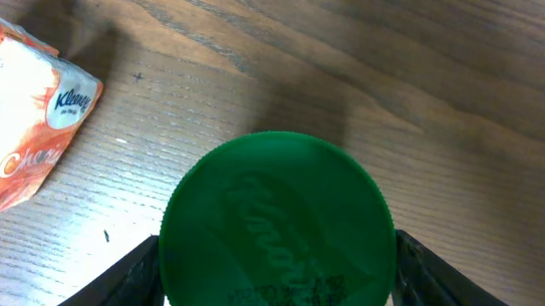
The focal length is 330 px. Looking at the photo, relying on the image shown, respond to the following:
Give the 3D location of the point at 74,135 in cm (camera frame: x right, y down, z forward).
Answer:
(-10.5, -0.9, 17.1)

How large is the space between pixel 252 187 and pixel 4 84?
0.103 m

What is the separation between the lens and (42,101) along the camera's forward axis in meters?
0.124

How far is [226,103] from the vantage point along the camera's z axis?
0.178 meters

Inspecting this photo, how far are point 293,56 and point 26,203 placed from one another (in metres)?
0.163

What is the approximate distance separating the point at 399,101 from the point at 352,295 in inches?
5.21

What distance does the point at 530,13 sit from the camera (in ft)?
0.639

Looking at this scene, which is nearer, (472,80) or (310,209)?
(310,209)

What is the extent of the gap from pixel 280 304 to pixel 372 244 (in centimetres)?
3.0

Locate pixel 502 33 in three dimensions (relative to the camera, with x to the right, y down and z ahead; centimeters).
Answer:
(13.9, -7.2, 19.4)

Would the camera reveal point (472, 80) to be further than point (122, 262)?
Yes

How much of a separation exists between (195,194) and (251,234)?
0.063 feet

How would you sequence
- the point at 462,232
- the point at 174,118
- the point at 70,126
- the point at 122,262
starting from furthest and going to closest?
1. the point at 462,232
2. the point at 174,118
3. the point at 70,126
4. the point at 122,262

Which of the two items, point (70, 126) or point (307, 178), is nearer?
point (307, 178)

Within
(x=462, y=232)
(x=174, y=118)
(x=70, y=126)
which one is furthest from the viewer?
(x=462, y=232)

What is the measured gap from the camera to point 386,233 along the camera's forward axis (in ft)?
0.296

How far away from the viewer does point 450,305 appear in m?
0.062

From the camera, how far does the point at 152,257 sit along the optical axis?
8.5cm

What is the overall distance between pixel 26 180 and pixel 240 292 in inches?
4.72

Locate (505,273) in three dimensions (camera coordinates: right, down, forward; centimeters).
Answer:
(14.3, 7.4, 20.0)

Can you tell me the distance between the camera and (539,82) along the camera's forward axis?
0.197 metres

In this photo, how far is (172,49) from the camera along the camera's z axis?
17.4 cm

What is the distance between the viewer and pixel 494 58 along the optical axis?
0.194 m
